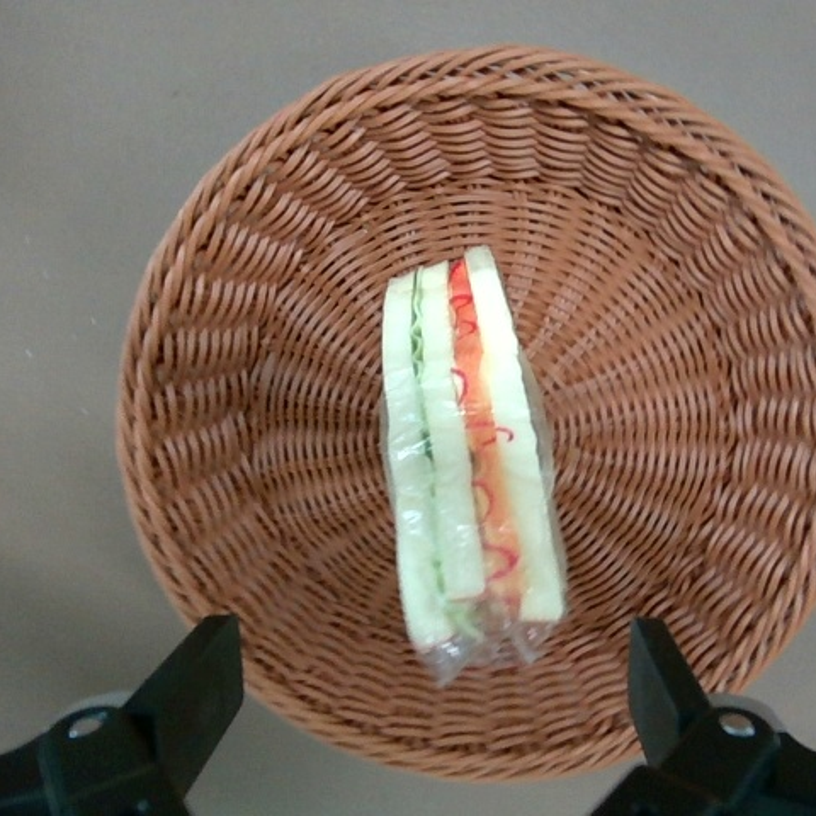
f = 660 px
end effector lateral offset to the sandwich at column 461, row 456 - 4 mm to the right.
the sandwich at column 461, row 456 depth along approach from the jaw tips - 55 mm.
wrist-cam vertical offset from the tool axis to the sandwich at column 461, row 456 - 31 mm up.
